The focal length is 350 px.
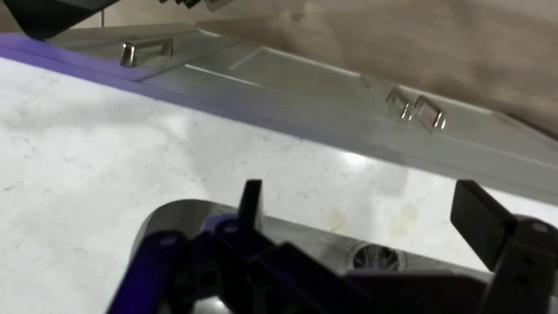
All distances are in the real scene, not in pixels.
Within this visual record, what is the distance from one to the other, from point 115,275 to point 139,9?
3.306 ft

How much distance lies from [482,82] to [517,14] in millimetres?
243

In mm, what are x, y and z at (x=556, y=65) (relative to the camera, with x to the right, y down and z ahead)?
(989, -326, 1225)

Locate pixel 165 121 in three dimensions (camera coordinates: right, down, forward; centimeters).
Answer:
(-11.0, -3.4, 34.7)

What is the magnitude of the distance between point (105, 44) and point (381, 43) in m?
0.967

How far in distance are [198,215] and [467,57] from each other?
122.5 centimetres

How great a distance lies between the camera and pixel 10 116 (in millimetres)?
357

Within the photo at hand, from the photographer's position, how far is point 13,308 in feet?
1.518

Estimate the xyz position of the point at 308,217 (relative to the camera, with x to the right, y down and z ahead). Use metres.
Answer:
(0.031, 0.064, 0.374)

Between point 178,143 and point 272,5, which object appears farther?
point 272,5

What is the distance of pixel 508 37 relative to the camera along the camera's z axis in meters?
1.203

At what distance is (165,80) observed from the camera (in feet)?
1.424

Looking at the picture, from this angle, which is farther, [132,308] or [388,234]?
[388,234]

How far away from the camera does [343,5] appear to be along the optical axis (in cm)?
120.9

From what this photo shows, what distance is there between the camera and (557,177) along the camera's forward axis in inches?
18.53

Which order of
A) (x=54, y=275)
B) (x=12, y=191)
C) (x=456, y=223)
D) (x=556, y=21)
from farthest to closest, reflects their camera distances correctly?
(x=556, y=21)
(x=54, y=275)
(x=12, y=191)
(x=456, y=223)

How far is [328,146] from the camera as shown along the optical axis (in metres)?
0.350

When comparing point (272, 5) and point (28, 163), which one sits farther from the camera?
point (272, 5)

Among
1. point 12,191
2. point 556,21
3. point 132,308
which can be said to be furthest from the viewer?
point 556,21

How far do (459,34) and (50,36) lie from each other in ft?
4.003

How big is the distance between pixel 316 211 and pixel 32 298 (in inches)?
14.74

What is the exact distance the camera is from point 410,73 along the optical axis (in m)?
1.283

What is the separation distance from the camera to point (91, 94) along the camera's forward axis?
343 millimetres
